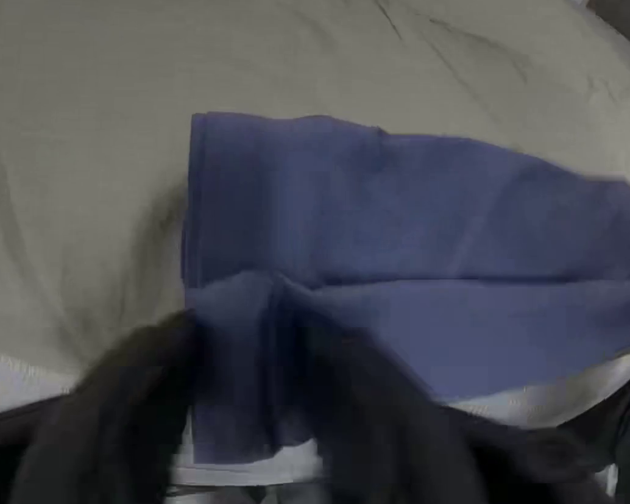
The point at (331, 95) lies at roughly 202 millimeters from the camera.
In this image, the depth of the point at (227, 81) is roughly 184 millimeters.
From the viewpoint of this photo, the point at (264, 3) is 221 millimeters away.
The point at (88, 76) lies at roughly 158 millimeters from the camera.
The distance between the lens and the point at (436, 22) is 284 millimeters.
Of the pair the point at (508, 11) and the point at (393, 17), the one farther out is the point at (508, 11).
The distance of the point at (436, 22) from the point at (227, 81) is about 241 millimeters.
